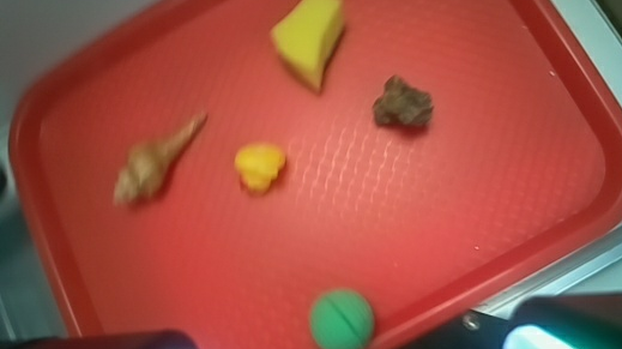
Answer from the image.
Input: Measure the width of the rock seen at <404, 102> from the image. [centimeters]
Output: 3.6cm
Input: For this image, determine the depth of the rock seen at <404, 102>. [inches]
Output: 9.6in
